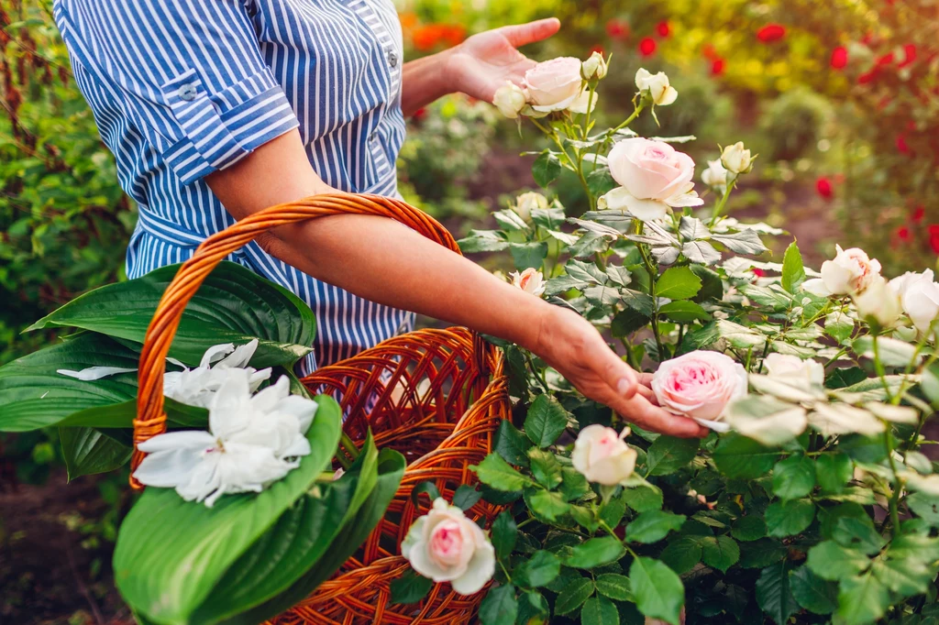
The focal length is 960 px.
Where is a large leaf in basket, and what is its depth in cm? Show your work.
Location: (204, 315)
Edge pixels: (38, 321), (314, 321)
Apparent size = 314 − 38 = 276 px
Physical size ≈ 26.0 cm
Depth = focal length × physical size / apparent size = 960 × 26.0 / 276 = 90.4 cm
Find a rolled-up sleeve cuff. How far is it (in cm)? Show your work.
Location: (224, 121)
Edge pixels: (164, 152), (285, 98)
Apparent size = √((285 − 164)² + (152 − 98)²) = 133 px
Physical size ≈ 11.5 cm
Depth = focal length × physical size / apparent size = 960 × 11.5 / 133 = 83.0 cm
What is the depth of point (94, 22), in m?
0.85
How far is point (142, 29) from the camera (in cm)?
82.2
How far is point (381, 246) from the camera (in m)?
0.82
